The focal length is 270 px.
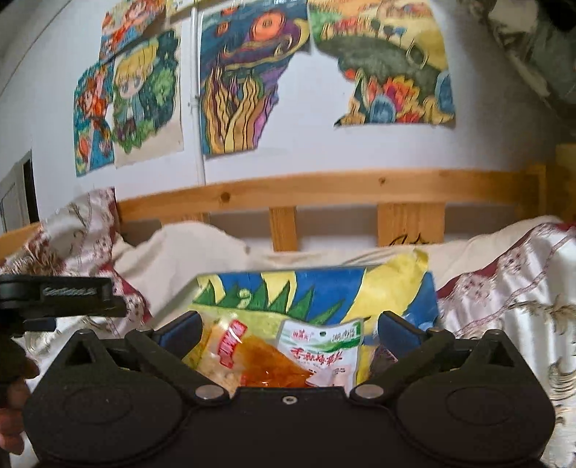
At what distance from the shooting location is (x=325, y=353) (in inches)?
10.30

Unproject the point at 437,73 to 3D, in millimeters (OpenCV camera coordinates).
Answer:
(284, -312, 399)

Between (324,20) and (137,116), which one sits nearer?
(324,20)

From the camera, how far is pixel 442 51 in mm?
380

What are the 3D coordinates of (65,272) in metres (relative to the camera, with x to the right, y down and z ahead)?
(-0.427, 0.067, 0.391)

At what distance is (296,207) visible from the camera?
1.611 ft

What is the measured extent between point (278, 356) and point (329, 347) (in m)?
0.083

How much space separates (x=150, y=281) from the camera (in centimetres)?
43.6

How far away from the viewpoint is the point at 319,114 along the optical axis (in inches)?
19.22

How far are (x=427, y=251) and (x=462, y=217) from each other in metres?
0.119

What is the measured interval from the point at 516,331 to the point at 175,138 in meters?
0.702

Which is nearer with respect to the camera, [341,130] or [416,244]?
[416,244]

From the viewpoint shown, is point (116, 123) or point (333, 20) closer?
point (333, 20)

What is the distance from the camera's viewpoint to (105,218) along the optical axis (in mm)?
516

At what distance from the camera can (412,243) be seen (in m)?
0.431

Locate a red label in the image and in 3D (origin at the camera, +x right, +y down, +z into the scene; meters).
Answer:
(232, 343), at (-0.044, 0.085, 0.199)

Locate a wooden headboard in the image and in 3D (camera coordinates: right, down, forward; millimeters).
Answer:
(323, 189), at (60, -75, 451)

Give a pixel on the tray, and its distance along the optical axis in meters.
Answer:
[287, 288], 0.385 meters

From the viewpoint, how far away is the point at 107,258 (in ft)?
1.481

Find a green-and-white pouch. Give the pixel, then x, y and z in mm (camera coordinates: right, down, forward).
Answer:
[323, 346], at (38, 119, 271)

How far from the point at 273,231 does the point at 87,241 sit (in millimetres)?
398
